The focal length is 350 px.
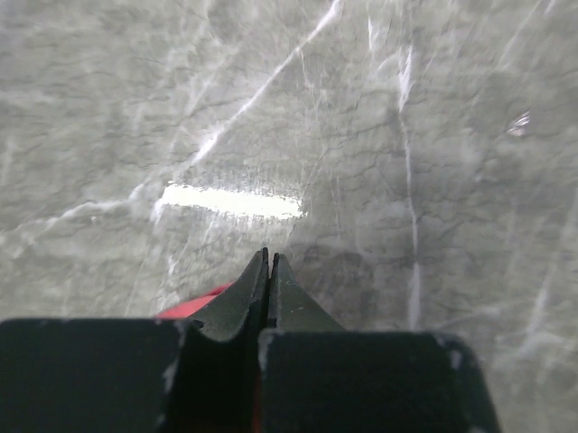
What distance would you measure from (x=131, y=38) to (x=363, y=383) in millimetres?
217

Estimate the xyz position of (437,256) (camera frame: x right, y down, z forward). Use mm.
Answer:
(76, 19, 180)

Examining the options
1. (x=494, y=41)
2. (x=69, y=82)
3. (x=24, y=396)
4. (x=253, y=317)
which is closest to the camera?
(x=24, y=396)

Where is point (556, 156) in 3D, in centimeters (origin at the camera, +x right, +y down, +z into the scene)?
(13.2, -3.1, 17.2)

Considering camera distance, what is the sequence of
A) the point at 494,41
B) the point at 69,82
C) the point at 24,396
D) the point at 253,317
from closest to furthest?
the point at 24,396, the point at 253,317, the point at 494,41, the point at 69,82

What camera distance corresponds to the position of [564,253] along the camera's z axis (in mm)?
173

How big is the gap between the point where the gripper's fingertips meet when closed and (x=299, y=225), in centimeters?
4.1

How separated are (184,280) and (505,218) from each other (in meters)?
0.170

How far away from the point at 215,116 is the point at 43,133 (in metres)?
0.101

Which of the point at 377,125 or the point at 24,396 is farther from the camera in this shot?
the point at 377,125

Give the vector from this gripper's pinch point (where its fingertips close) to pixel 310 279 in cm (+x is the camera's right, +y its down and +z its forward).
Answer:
(1.8, 1.4, 3.7)

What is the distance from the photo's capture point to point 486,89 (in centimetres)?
17.4

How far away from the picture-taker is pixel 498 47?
6.78 inches

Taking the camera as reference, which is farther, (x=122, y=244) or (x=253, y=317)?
(x=122, y=244)

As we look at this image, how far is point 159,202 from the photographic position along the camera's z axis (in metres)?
0.193

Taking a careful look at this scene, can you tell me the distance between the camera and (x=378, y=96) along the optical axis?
0.179m

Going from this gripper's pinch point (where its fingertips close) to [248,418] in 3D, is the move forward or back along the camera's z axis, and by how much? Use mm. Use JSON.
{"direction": "back", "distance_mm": 75}

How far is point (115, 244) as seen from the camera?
0.645 ft

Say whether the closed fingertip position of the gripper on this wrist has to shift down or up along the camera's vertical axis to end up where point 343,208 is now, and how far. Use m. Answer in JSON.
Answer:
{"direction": "up", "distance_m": 0.023}

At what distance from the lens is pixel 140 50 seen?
0.190m

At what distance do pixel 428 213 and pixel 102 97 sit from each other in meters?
0.186

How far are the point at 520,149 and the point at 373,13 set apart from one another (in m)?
0.100

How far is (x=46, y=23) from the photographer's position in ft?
0.640

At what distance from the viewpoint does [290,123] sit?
0.604 feet

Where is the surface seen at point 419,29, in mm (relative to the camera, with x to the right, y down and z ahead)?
(66, -95, 176)

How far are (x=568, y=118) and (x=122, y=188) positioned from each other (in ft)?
0.761
